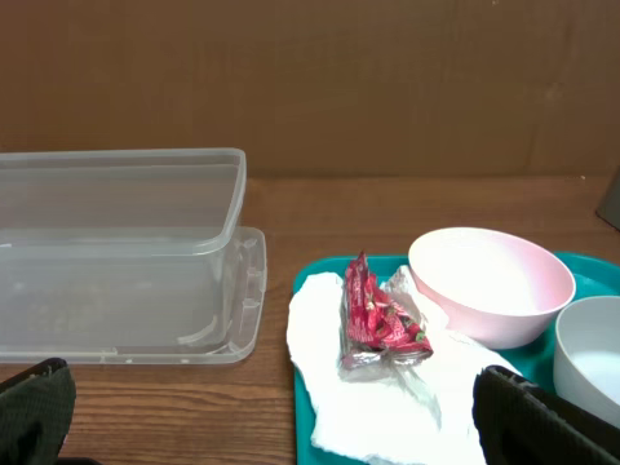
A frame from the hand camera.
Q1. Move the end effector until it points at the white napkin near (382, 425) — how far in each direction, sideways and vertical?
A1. 6.4 cm to the right, then 14.1 cm down

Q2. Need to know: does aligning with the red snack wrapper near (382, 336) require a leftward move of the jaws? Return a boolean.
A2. false

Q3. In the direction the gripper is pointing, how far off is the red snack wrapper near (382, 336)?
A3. 16.6 cm

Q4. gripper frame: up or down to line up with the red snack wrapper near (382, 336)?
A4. down

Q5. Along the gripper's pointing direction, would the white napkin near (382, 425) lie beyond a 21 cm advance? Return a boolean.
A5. false

